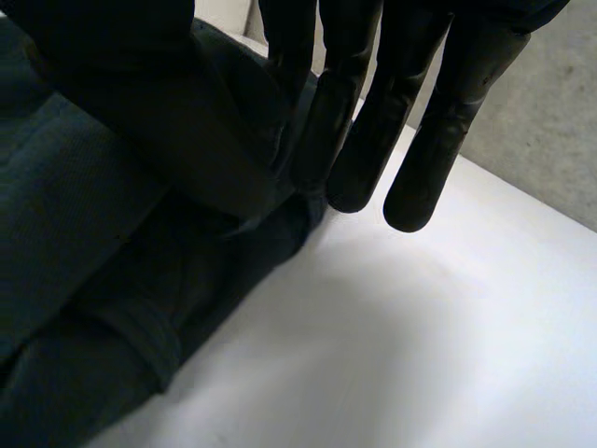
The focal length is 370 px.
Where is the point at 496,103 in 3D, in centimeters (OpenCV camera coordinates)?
(28.4, -16.6, 51.5)

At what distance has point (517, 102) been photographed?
49.6 cm

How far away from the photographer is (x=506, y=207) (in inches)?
16.16

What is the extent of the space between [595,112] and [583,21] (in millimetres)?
108

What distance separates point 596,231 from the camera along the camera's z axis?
449 mm

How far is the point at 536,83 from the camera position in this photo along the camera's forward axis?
477mm

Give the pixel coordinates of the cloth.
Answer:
[84, 244]

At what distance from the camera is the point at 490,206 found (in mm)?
392

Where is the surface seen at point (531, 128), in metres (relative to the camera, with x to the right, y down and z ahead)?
(0.316, -0.124, 0.488)

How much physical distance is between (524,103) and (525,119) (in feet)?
0.07

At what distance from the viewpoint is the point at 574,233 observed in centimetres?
41.6

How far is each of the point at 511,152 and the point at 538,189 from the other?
61 mm

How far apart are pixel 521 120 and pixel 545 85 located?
0.160 feet

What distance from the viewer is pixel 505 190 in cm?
46.7

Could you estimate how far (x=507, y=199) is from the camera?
44.0 centimetres
